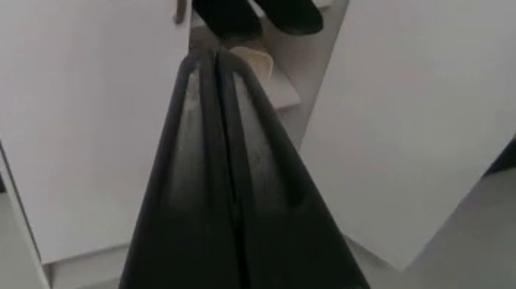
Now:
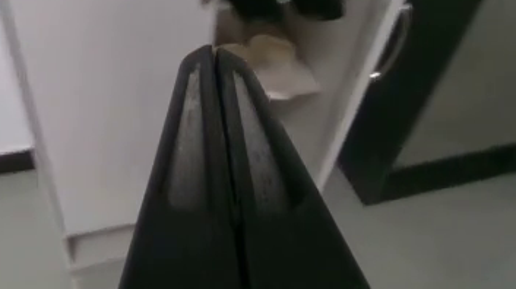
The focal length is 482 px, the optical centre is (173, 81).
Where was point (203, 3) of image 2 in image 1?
[176, 22]
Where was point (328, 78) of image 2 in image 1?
[308, 90]
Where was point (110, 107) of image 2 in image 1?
[81, 133]
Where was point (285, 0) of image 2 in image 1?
[261, 14]
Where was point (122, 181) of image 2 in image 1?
[98, 207]
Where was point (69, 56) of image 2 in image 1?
[34, 83]
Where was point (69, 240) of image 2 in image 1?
[46, 266]
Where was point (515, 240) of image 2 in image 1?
[498, 242]
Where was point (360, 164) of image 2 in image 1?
hidden
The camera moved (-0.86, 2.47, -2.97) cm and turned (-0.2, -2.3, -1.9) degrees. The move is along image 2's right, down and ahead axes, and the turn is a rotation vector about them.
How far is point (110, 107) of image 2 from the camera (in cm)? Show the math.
Same point in image 1: (81, 133)
Lens distortion: small
Corrected for the turn = (81, 133) rotated by (0.2, 2.3, 1.9) degrees = (99, 128)
Shift in y = 128 − 107 = 21 px
Pixels from centre = 128 − 81 = 47 px
Depth = (focal length × move down − pixels from centre × move ahead) / shift = (482 × 2.47 − 47 × (-2.97)) / 21 = (1190.54 − (-139.59)) / 21 = 1330.13 / 21 = 63.3 cm
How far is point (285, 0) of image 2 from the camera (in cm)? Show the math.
Same point in image 1: (261, 14)
Lens distortion: small
Corrected for the turn = (261, 14) rotated by (0.2, 2.3, 1.9) degrees = (283, 15)
Shift in y = 15 − 0 = 15 px
Pixels from centre = 15 − 81 = -66 px
Depth = (focal length × move down − pixels from centre × move ahead) / shift = (482 × 2.47 − (-66) × (-2.97)) / 15 = (1190.54 − 196.02) / 15 = 994.52 / 15 = 66.3 cm
